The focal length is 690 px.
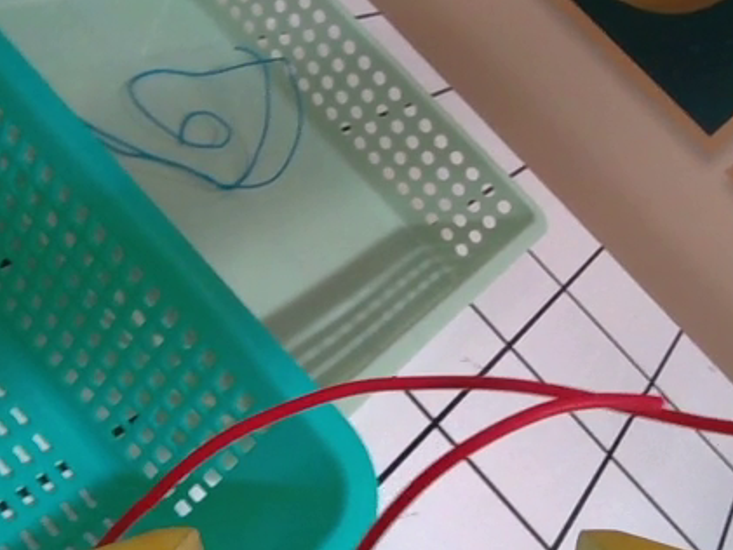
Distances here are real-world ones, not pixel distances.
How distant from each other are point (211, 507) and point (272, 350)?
76 mm

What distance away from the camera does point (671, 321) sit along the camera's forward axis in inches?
23.45

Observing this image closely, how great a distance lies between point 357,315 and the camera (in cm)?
41.7

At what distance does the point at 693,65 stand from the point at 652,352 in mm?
240

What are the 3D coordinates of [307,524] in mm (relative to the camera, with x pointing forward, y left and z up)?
(227, 20, -84)

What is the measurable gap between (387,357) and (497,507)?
0.143m

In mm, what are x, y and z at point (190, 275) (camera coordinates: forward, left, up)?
(247, 62, -1)

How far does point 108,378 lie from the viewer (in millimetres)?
282

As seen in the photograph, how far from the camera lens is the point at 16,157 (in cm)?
26.9

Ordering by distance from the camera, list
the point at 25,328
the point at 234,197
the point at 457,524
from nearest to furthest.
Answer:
the point at 25,328
the point at 457,524
the point at 234,197

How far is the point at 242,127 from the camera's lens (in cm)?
46.2

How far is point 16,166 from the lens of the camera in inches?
10.65

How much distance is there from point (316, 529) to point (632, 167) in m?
0.514

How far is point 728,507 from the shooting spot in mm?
487

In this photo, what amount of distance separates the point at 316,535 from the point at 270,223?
24.0cm

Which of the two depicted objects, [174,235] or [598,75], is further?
[598,75]

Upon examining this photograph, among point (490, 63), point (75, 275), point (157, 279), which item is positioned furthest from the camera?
point (490, 63)

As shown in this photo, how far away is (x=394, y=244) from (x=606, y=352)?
19.2 centimetres

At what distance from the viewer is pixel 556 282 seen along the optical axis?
54.3cm

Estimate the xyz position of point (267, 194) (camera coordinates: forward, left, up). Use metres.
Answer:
(0.438, 0.062, 0.051)

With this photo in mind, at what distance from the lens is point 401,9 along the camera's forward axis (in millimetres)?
704

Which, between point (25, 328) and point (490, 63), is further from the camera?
point (490, 63)

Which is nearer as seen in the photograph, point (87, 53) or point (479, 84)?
point (87, 53)
